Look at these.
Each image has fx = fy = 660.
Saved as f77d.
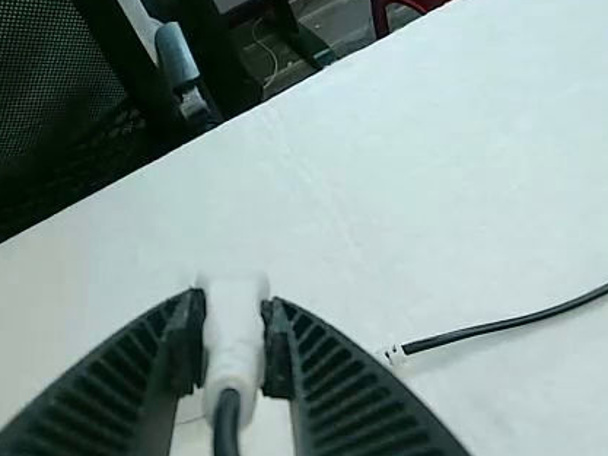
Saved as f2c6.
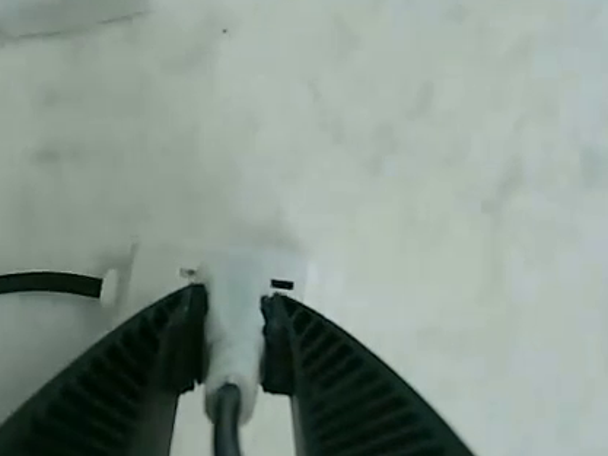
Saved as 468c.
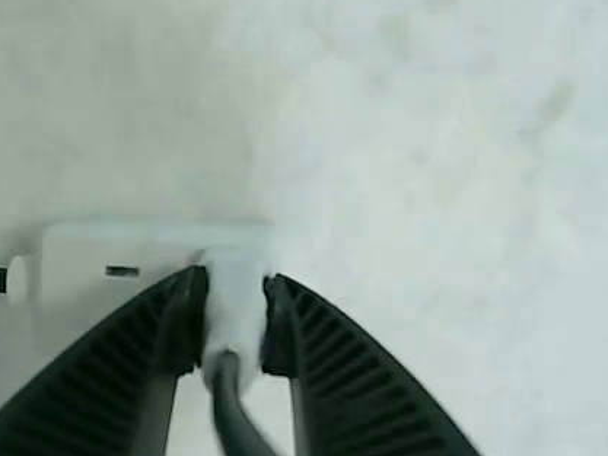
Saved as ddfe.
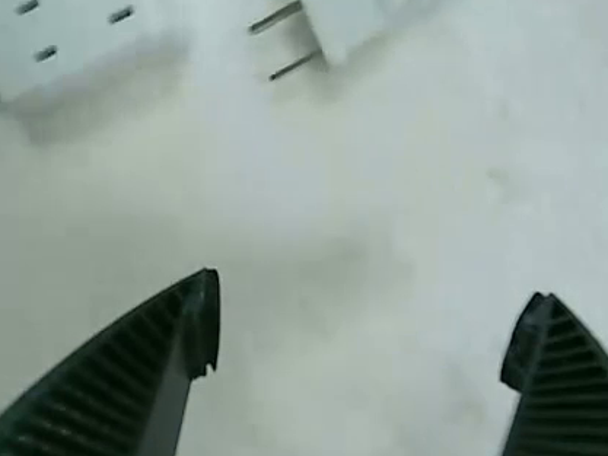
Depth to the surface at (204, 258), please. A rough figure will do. About 18 cm
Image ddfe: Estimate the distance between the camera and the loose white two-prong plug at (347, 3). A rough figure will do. About 16 cm
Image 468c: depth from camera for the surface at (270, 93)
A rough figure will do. About 13 cm
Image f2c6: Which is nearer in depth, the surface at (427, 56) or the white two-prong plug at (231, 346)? The white two-prong plug at (231, 346)
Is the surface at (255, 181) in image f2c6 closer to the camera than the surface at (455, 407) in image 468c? No
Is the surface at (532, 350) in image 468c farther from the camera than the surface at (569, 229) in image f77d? No
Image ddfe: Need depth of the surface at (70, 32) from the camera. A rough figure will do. About 17 cm
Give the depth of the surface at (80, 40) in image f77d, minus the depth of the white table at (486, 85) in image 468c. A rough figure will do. 37 cm
